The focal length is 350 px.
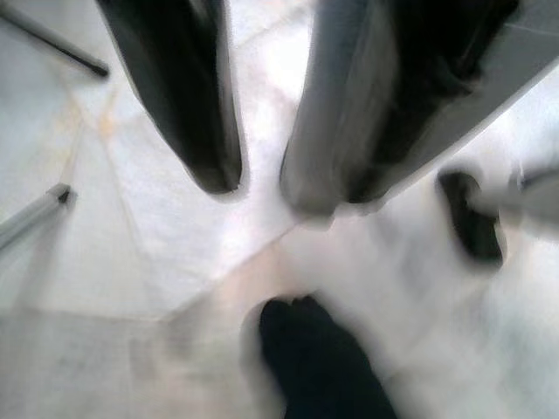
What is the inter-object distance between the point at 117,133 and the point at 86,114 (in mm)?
63

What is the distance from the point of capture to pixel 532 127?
61.8 cm

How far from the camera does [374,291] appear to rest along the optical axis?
59.2cm

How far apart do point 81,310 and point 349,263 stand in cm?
45.4

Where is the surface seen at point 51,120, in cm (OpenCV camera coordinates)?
(-39.5, -16.2, 59.1)

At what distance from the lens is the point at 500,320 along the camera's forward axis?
598 millimetres

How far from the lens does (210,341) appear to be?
575mm

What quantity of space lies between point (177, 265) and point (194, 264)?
0.091 feet

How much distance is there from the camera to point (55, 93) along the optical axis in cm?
59.5

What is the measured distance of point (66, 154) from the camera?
58.8cm

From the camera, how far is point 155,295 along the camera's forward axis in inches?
22.74

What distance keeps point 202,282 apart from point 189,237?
0.254 ft

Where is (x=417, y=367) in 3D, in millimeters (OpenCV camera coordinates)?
(229, 260, 585)

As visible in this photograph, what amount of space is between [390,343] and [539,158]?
41.9 cm

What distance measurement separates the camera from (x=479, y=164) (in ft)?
2.00

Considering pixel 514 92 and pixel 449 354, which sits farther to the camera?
pixel 449 354

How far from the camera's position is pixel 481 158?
2.002 feet

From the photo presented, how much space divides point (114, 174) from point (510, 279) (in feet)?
2.31

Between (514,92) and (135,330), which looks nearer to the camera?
(514,92)

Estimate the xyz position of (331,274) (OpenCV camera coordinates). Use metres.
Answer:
(0.085, 0.102, 0.591)
